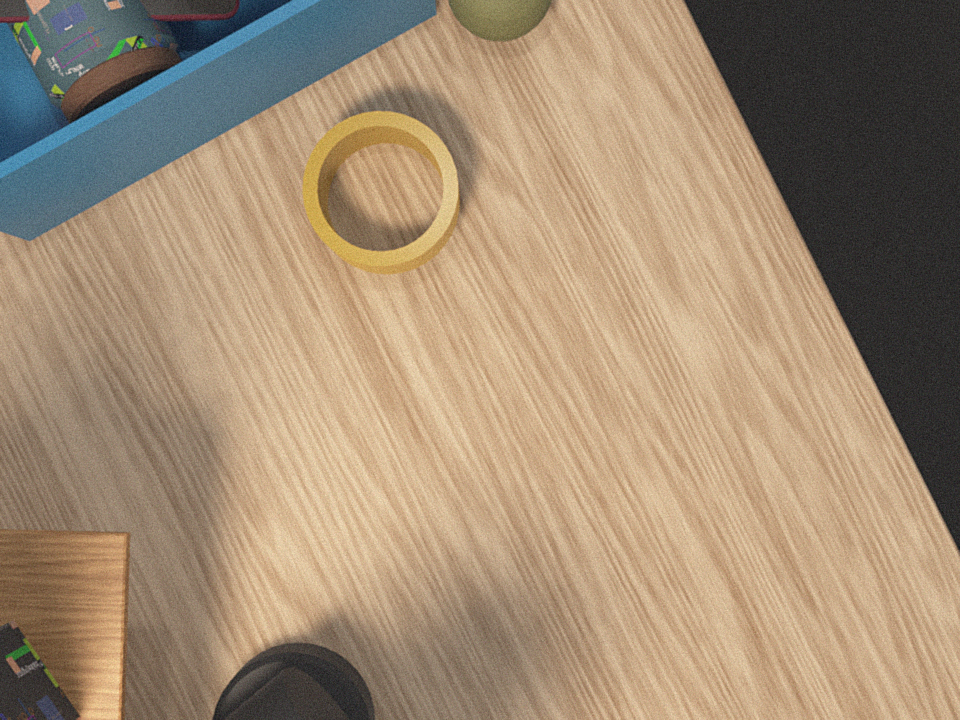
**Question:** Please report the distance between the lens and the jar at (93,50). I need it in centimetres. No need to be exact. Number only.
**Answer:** 64

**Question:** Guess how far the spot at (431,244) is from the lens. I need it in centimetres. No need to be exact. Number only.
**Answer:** 68

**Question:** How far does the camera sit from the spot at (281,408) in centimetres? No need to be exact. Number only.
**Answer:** 72

